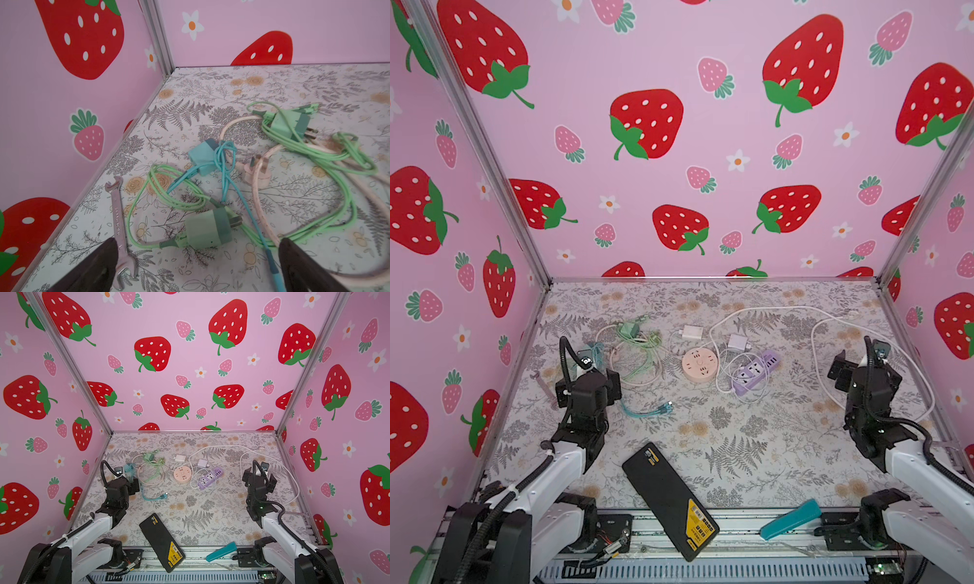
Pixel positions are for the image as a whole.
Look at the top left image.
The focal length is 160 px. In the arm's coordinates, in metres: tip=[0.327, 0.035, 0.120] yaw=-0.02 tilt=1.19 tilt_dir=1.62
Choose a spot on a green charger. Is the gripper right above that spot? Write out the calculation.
Green charger: at (206, 234)
Spot straight below the gripper: (216, 274)
Error right in the image ≈ -0.005 m
Error up in the image ≈ 0.028 m
Image right, in the arm's axes = (cos(yaw), sin(yaw)) = (cos(-0.02), sin(-0.02)) = (1.000, -0.020)
Image up, in the arm's axes = (-sin(yaw), cos(yaw)) = (0.020, 1.000)
Move = error right * image right + error up * image up = -0.005 * (1.000, -0.020) + 0.028 * (0.020, 1.000) = (-0.004, 0.028) m
Goal = tip + move = (0.327, 0.035) + (-0.004, 0.028) = (0.323, 0.063) m
Distance to move = sqrt((-0.004)^2 + 0.028^2) = 0.028 m
Lined up (within 0.02 m)? 0.028 >= 0.02, so no
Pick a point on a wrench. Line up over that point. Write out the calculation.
Wrench: at (119, 228)
Spot straight below the gripper: (216, 274)
Error right in the image ≈ -0.126 m
Error up in the image ≈ 0.051 m
Image right, in the arm's axes = (cos(yaw), sin(yaw)) = (cos(-0.02), sin(-0.02)) = (1.000, -0.020)
Image up, in the arm's axes = (-sin(yaw), cos(yaw)) = (0.020, 1.000)
Move = error right * image right + error up * image up = -0.126 * (1.000, -0.020) + 0.051 * (0.020, 1.000) = (-0.125, 0.054) m
Goal = tip + move = (0.327, 0.035) + (-0.125, 0.054) = (0.202, 0.089) m
Distance to move = sqrt((-0.125)^2 + 0.054^2) = 0.136 m
Lined up already (within 0.02 m)? 0.136 >= 0.02, so no
